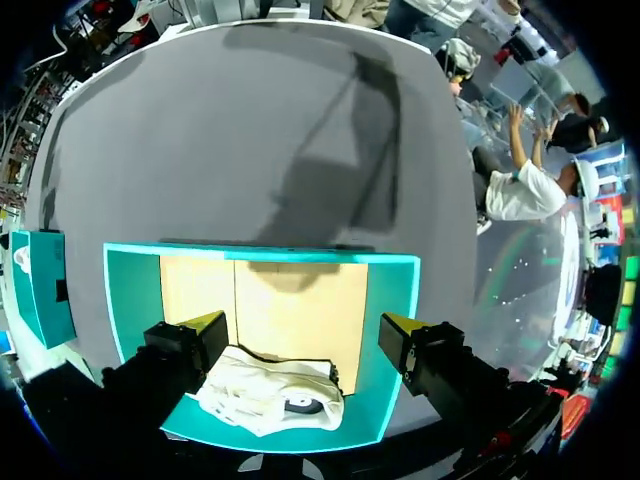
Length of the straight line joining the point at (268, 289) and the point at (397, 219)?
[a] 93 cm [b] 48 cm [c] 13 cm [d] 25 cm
[d]

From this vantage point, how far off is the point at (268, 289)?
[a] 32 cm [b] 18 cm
[a]

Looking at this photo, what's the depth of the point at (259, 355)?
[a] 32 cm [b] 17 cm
[a]

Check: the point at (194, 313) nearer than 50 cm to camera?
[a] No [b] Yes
[b]

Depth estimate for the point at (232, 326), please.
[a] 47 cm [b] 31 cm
[b]

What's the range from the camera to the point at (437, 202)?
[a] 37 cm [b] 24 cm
[a]

